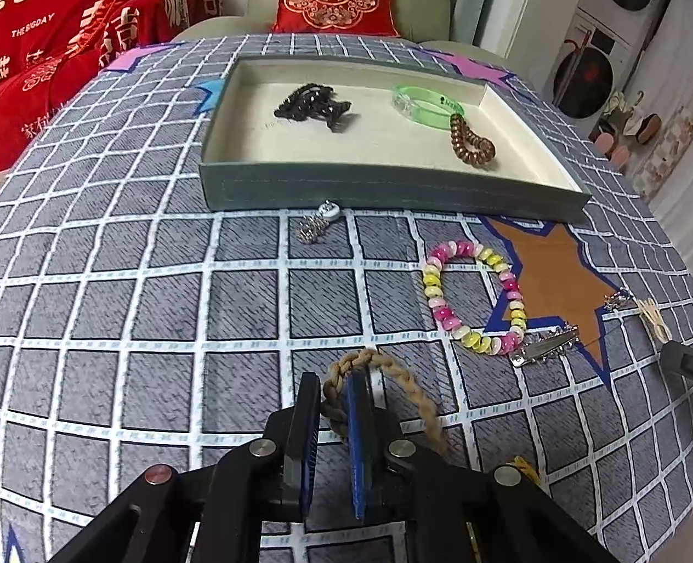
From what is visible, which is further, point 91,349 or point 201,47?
point 201,47

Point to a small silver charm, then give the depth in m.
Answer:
[317,225], 0.195 m

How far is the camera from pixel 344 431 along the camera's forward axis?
129 millimetres

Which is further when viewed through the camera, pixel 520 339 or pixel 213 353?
pixel 520 339

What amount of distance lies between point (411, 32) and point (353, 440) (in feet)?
4.463

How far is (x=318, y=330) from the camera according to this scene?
159mm

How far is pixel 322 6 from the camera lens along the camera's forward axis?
2.720 ft

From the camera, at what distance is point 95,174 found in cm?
20.4

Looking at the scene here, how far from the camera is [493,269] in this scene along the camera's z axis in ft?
0.656

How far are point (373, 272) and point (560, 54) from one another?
1.748m

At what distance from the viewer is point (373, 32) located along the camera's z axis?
892 mm

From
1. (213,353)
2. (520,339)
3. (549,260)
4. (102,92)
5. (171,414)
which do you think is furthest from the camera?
(102,92)

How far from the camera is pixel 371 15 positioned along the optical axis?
864 mm

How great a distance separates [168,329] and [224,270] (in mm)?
43

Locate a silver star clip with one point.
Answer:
[544, 346]

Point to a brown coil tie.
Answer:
[471, 146]

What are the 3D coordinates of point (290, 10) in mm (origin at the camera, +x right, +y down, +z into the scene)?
(-169, -888, 829)

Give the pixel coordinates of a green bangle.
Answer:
[426,104]

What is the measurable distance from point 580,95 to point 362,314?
2170mm

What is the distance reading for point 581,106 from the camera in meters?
1.475

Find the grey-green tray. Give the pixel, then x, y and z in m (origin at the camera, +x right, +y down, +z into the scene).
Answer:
[385, 192], at (0.024, -0.054, 0.202)

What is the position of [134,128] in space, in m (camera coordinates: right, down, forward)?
(-0.195, -0.145, 0.246)

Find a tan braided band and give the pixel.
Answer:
(413, 387)
